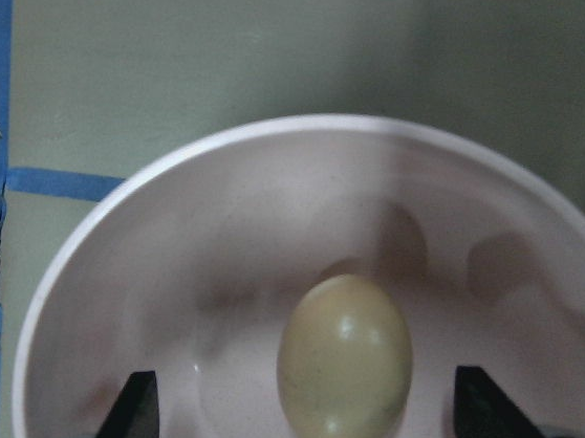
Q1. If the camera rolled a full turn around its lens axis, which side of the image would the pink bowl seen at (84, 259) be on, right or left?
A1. Left.

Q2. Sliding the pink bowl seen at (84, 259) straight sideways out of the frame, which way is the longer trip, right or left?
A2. Right.

